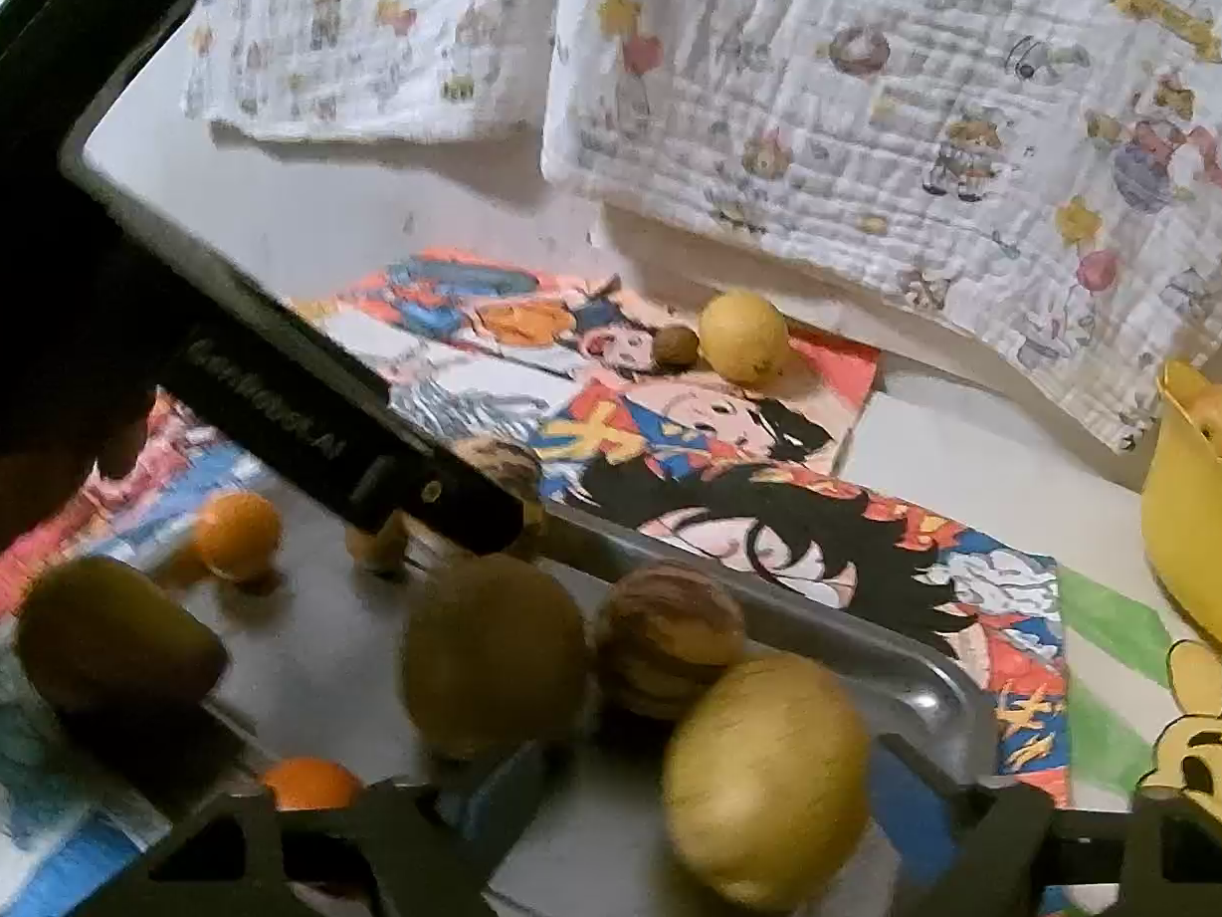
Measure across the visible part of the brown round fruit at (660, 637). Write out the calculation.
Physical span ≈ 4.7 cm
Edges: (603, 695), (716, 582)
Apparent span = sqrt((716 - 603)^2 + (695 - 582)^2) = 160 px
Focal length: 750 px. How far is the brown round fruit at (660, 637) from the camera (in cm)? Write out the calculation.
Depth = focal length * physical span / apparent span = 750 * 4.7 / 160 = 22.0 cm
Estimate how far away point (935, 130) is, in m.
0.370
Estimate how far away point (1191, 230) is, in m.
0.326
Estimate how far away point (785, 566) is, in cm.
31.3
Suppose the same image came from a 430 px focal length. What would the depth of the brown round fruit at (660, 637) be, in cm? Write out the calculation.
Depth = focal length * physical span / apparent span = 430 * 4.7 / 160 = 12.6 cm
